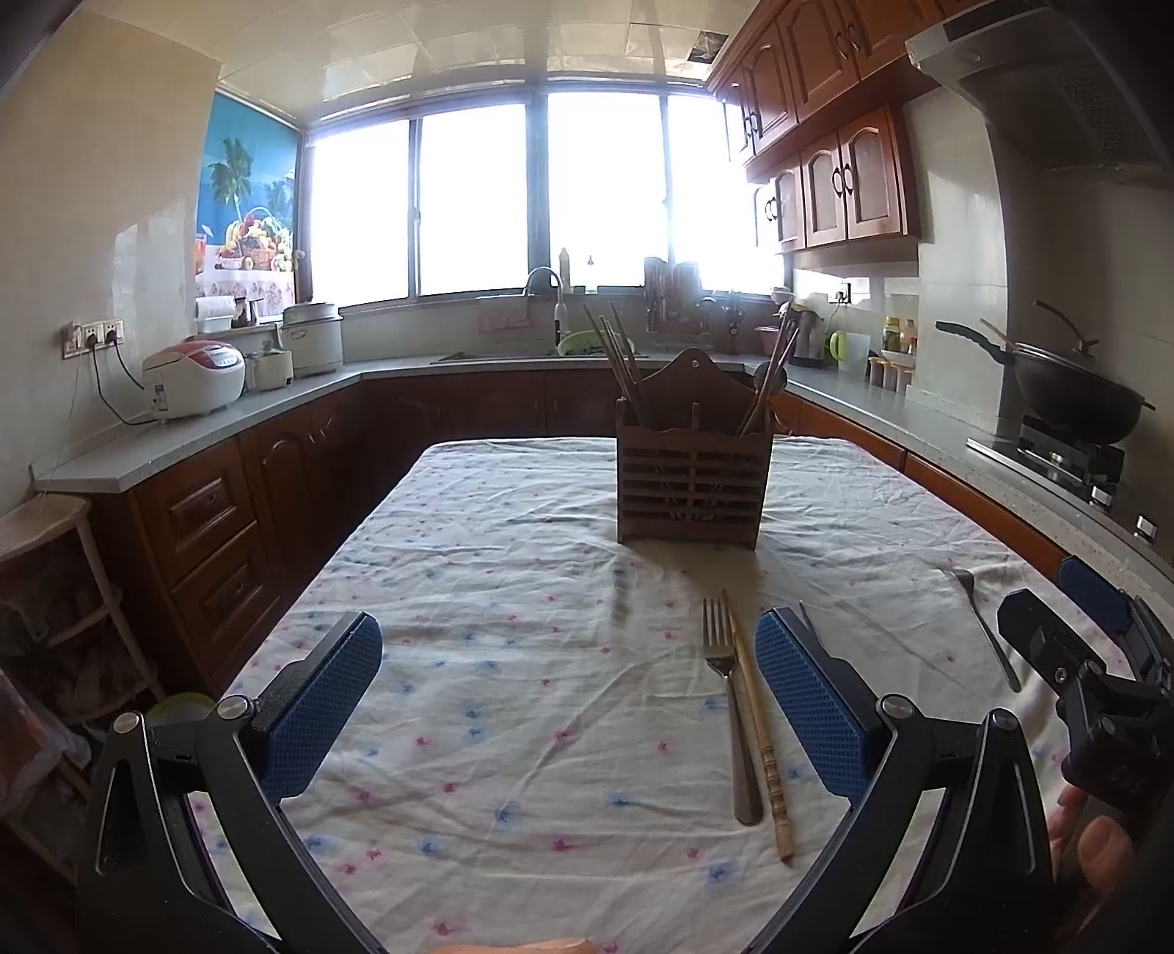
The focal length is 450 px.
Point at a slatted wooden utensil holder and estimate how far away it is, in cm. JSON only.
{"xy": [687, 481], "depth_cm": 41.1}
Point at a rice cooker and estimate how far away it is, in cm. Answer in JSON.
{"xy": [312, 329], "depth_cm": 153.1}
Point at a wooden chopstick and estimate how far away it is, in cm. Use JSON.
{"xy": [752, 693], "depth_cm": 24.5}
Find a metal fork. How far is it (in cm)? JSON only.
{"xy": [715, 627], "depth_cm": 31.2}
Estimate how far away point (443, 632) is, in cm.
31.5
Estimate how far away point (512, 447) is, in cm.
74.0
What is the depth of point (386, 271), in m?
2.12
